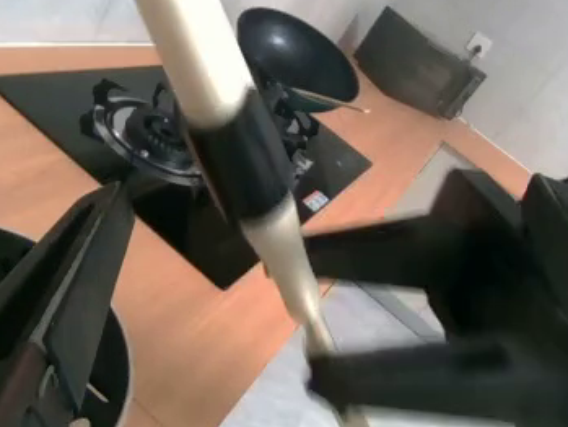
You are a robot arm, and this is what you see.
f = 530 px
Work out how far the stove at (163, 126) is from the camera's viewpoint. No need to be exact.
26 inches from the camera.
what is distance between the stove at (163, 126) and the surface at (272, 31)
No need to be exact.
Looks like 16 inches.
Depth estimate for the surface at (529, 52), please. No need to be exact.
About 65 inches.
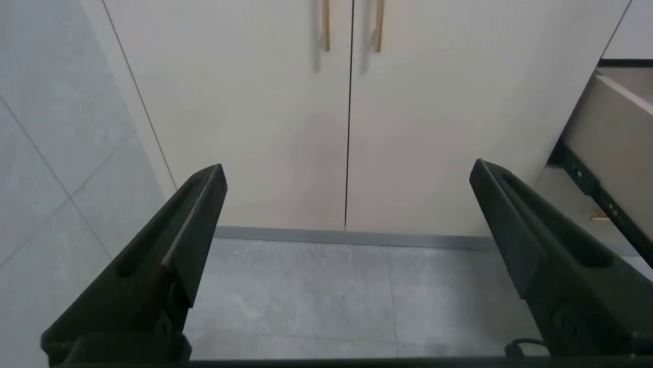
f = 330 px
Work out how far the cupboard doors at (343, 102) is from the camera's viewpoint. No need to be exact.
25 inches from the camera.
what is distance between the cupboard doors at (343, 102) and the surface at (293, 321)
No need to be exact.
Looks like 21 inches.
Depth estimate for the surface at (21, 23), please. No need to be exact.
About 17 inches.
